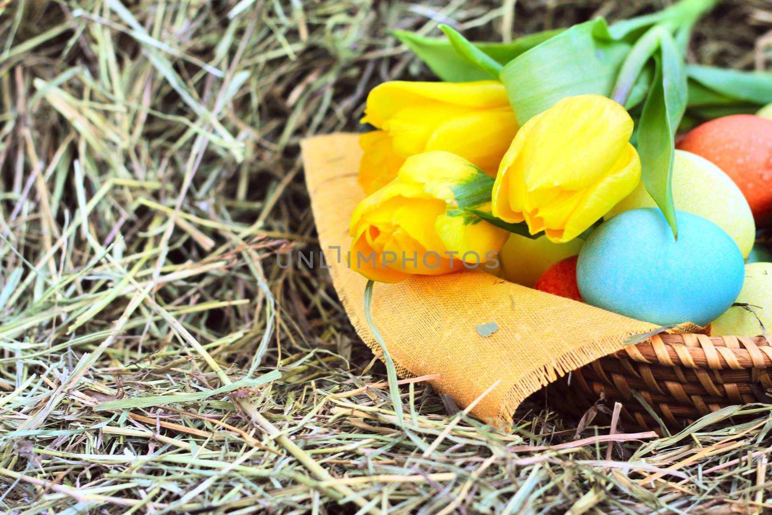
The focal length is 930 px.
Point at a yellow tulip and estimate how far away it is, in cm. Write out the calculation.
Pixel: (433, 125)
Endpoints: (359, 140), (513, 113)
Apparent size = sqrt((513 - 359)^2 + (140 - 113)^2) = 156 px
True size: about 5.9 cm
Distance from the camera = focal length * true size / apparent size = 930 * 5.9 / 156 = 35.2 cm
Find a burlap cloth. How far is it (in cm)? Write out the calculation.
Pixel: (457, 310)
Endpoints: (306, 180), (562, 374)
Apparent size = sqrt((562 - 306)^2 + (374 - 180)^2) = 321 px
True size: about 11.0 cm
Distance from the camera = focal length * true size / apparent size = 930 * 11.0 / 321 = 31.9 cm
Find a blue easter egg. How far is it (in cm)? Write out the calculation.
Pixel: (660, 268)
Endpoints: (578, 262), (743, 274)
Apparent size = sqrt((743 - 578)^2 + (274 - 262)^2) = 165 px
True size: about 5.4 cm
Distance from the camera = focal length * true size / apparent size = 930 * 5.4 / 165 = 30.4 cm
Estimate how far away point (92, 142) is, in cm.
41.9
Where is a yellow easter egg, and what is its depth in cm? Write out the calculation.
Pixel: (702, 198)
Endpoints: (640, 182), (752, 216)
Apparent size = sqrt((752 - 640)^2 + (216 - 182)^2) = 117 px
True size: about 4.2 cm
Distance from the camera = focal length * true size / apparent size = 930 * 4.2 / 117 = 33.4 cm
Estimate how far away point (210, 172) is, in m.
0.439
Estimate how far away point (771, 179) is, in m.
0.359
